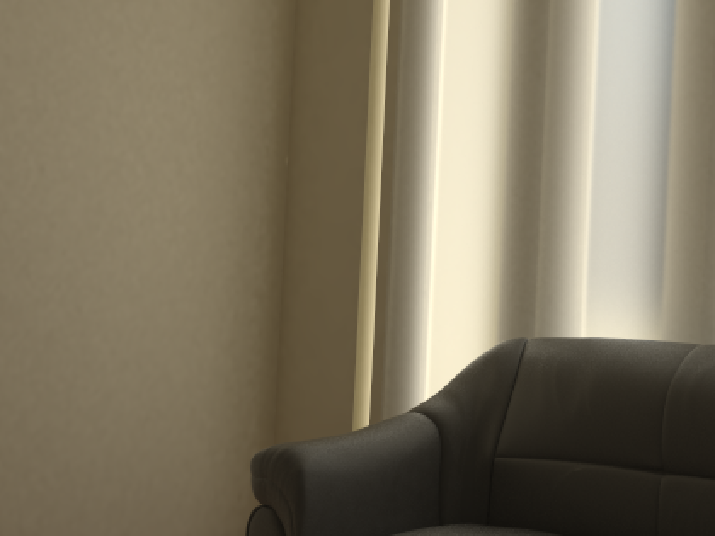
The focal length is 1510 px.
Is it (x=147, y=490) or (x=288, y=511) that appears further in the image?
(x=147, y=490)

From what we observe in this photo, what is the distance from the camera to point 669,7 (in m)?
4.08

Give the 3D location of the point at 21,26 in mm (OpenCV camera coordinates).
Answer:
(-939, -679, 4287)

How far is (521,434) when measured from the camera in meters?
3.94

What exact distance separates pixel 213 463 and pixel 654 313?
1.60 m

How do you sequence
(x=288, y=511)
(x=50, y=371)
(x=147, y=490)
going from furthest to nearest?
1. (x=147, y=490)
2. (x=50, y=371)
3. (x=288, y=511)

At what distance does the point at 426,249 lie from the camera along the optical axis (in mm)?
4690

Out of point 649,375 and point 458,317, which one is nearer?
point 649,375

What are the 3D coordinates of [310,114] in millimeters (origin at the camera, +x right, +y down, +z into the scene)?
(-155, -510, 5034)

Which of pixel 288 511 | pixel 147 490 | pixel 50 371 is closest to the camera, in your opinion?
pixel 288 511

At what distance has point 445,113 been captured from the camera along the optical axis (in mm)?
4628

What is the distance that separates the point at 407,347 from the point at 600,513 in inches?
45.3

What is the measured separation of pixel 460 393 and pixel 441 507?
1.03ft

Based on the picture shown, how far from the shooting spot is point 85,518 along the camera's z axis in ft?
15.2

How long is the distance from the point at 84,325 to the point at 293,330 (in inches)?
31.8

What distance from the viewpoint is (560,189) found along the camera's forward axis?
4345 millimetres

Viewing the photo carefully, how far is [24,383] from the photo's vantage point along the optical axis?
14.5ft

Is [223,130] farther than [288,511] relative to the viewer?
Yes

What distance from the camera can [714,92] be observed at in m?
4.00

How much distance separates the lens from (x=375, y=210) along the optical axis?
16.2 ft

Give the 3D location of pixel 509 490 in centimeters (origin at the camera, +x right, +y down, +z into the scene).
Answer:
(40, 57, 394)

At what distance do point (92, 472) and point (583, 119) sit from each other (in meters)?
1.78

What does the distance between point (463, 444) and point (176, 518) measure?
4.06 feet
